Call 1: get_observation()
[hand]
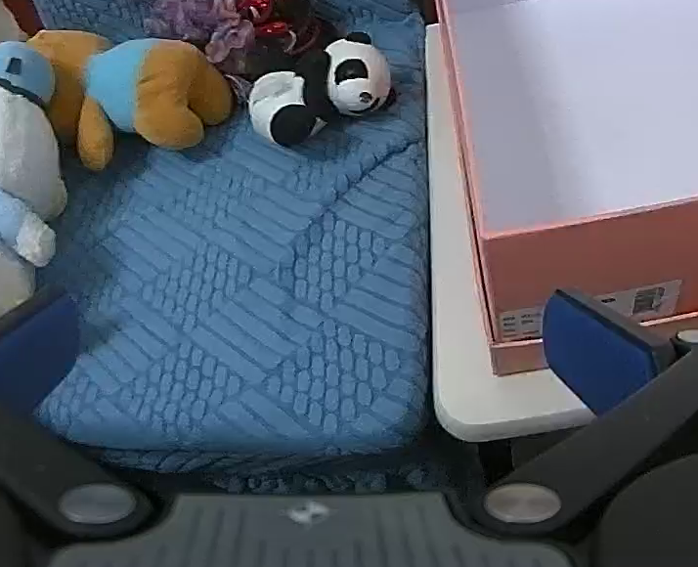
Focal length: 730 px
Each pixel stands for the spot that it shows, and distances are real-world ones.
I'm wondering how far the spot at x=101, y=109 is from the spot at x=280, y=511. 51.1 cm
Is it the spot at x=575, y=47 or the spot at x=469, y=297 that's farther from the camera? the spot at x=575, y=47
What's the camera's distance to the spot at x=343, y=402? 42.8 cm
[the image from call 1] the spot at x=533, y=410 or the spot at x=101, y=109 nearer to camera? the spot at x=533, y=410
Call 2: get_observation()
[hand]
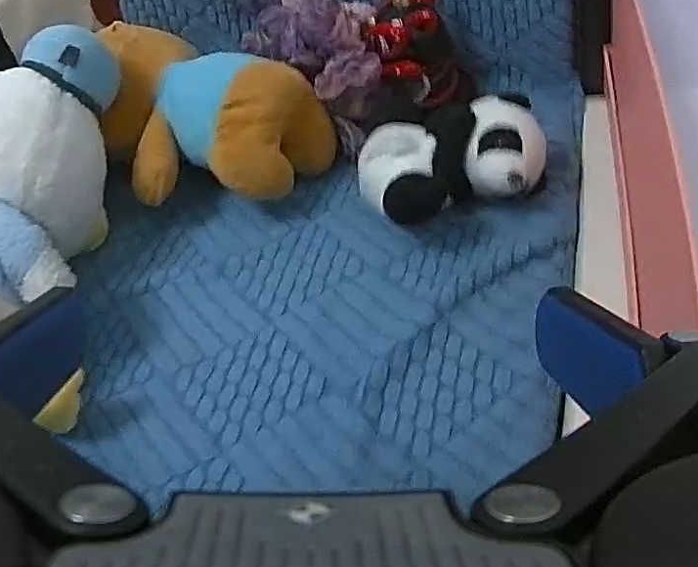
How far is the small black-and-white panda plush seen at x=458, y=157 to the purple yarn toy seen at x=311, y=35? 11.8 cm
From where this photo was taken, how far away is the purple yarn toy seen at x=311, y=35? 40.9 cm
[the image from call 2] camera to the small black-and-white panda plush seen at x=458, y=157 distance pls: 37.3 cm
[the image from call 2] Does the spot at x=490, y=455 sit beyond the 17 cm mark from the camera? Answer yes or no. yes
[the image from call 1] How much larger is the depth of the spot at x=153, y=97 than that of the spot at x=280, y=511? 42.5 cm
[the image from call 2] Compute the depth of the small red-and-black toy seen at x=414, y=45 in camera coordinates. 41.9 cm
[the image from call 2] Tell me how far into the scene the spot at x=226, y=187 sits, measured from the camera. 39.6 cm
